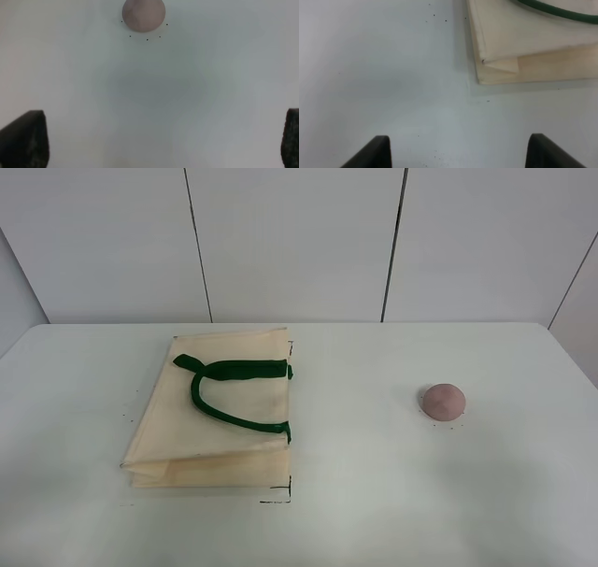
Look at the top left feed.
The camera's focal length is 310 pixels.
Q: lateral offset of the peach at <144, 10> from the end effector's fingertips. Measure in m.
0.017 m to the left

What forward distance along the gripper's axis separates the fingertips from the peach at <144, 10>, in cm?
36.6 cm

